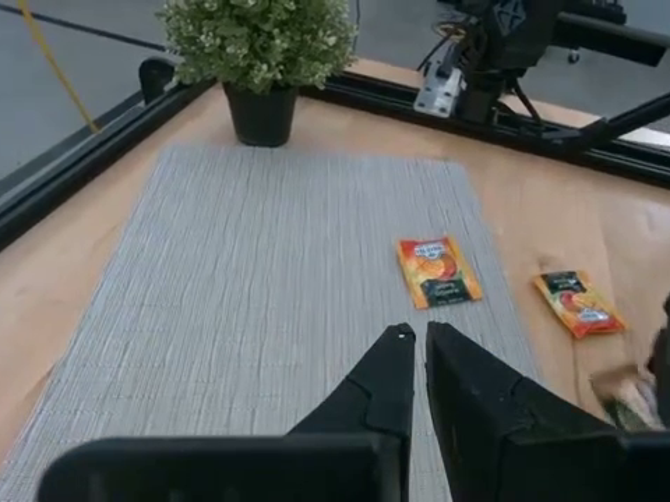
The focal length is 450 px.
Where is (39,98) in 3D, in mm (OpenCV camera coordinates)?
(-1395, -726, 2263)

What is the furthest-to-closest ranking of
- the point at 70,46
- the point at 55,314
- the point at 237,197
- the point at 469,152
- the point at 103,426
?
the point at 70,46 > the point at 469,152 > the point at 237,197 > the point at 55,314 > the point at 103,426

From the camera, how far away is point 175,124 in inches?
22.15

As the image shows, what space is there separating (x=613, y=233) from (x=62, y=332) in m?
0.535

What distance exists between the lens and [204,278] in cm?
39.3

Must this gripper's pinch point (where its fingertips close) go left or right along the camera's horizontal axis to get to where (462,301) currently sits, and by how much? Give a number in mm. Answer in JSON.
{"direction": "right", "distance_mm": 94}

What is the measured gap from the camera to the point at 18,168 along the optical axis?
6.152 ft

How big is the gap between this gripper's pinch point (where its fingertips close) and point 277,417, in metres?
0.229

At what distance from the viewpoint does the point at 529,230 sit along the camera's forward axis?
0.473 m

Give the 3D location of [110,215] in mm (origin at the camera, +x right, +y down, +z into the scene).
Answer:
(-208, -33, 441)

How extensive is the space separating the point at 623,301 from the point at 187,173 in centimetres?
45.8

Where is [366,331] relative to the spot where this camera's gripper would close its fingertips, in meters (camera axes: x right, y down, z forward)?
(0.006, 0.045, 0.257)

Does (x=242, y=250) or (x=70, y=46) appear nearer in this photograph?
(x=242, y=250)

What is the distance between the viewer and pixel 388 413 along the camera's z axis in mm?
63

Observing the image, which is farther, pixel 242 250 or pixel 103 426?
pixel 242 250

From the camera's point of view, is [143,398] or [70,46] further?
[70,46]

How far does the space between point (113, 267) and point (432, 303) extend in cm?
27.1

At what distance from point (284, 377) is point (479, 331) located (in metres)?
0.165

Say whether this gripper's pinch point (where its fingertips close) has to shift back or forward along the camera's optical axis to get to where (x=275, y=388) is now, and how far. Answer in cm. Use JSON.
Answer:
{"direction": "forward", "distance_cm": 21.6}

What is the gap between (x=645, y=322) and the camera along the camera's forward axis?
0.391 meters

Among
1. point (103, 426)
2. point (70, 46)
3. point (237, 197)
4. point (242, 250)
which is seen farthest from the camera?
point (70, 46)

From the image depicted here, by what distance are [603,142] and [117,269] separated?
578mm

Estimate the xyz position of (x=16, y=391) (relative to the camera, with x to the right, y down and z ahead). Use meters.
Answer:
(-0.208, 0.092, 0.312)

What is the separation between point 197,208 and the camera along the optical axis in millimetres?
457

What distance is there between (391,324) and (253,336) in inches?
4.37

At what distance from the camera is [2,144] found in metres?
1.978

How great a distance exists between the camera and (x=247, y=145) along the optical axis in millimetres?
544
